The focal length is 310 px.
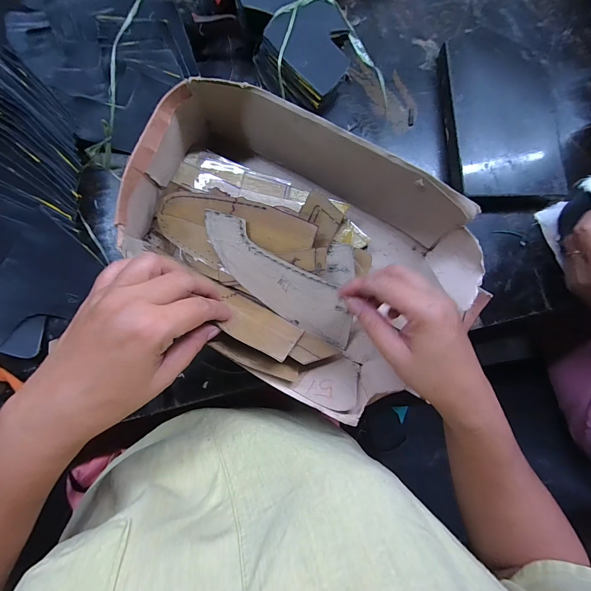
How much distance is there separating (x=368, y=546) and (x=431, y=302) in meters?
0.157

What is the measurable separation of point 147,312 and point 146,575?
0.140 m

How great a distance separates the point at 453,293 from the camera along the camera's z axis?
31.4 centimetres

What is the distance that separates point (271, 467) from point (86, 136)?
0.380 meters

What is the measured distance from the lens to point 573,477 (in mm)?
569

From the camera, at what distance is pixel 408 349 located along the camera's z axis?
0.776 ft

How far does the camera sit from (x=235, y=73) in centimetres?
37.0

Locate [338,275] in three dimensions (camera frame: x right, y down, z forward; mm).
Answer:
(45, -21, 316)

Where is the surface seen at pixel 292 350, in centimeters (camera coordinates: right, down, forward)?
(-0.2, 5.0, 27.7)

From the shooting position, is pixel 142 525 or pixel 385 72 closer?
pixel 142 525

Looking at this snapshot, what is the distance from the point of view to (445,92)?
37.3cm

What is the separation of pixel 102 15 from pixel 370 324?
404mm

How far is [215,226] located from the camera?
1.002 feet

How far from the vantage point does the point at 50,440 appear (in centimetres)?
18.1

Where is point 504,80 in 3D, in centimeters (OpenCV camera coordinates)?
(25.4, -26.1, 37.2)

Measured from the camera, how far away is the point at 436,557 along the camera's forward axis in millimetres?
173

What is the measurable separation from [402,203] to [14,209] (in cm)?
37.5

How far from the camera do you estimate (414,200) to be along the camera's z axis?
297mm

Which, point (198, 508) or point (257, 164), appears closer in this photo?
point (198, 508)

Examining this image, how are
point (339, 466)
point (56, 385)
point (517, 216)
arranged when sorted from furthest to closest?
point (517, 216)
point (339, 466)
point (56, 385)

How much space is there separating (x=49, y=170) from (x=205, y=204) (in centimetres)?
15.4

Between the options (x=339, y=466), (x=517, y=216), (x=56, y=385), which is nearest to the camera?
(x=56, y=385)

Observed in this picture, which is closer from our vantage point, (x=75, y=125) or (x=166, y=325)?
(x=166, y=325)
